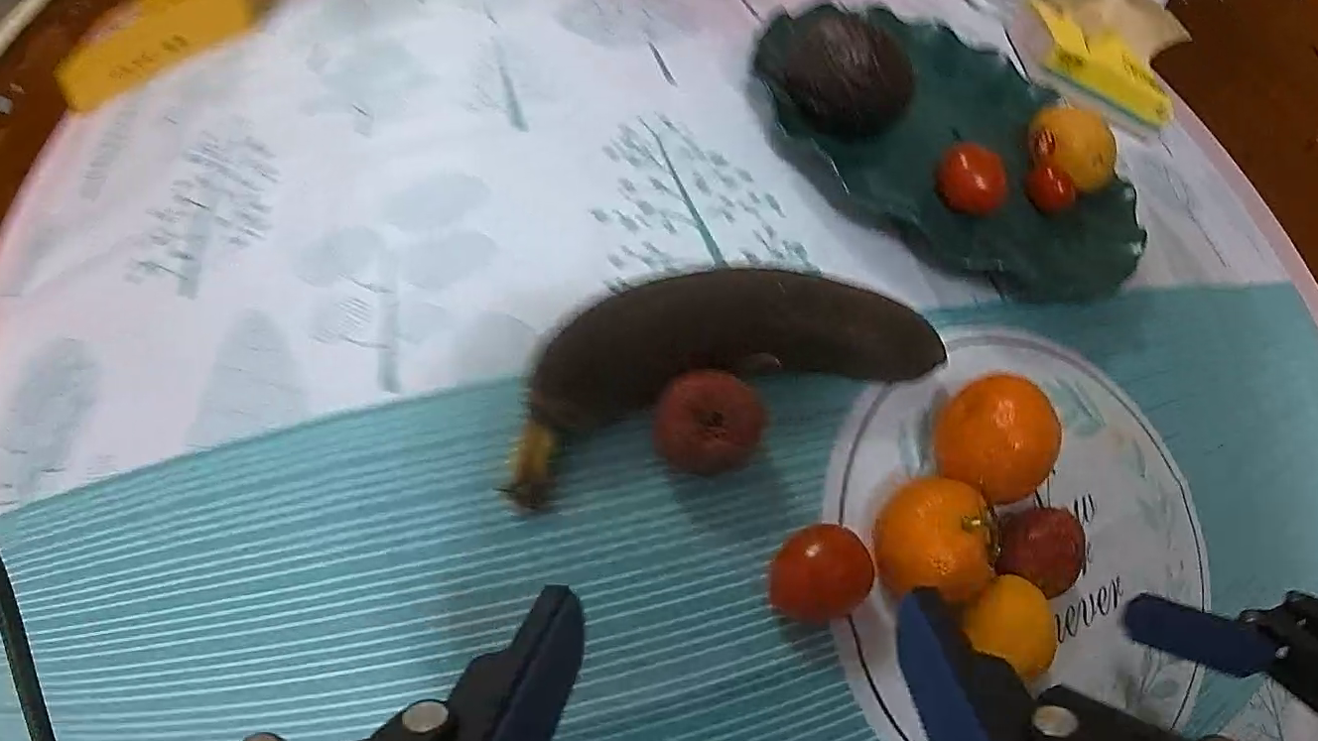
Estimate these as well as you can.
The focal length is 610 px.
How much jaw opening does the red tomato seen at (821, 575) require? roughly 0.03 m
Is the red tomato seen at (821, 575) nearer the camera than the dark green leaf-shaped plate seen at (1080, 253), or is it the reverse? the red tomato
